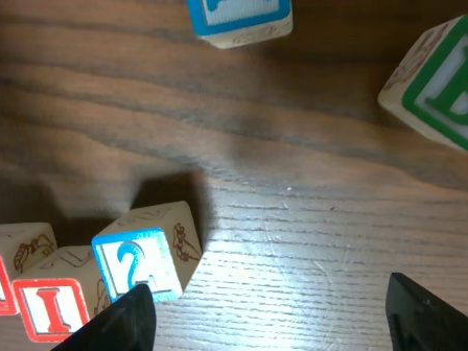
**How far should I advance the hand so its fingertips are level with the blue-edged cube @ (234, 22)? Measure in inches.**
Around 1.5in to go.

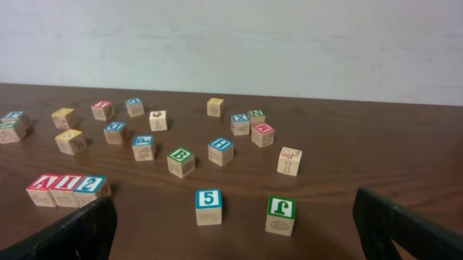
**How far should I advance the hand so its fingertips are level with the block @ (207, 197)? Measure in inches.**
Around 5.8in to go.

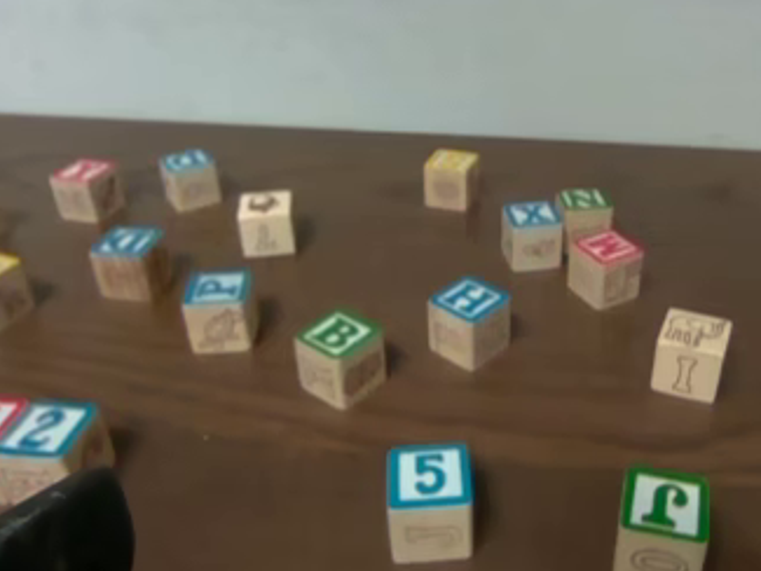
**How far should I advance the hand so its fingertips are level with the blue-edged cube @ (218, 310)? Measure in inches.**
Around 9.8in to go.

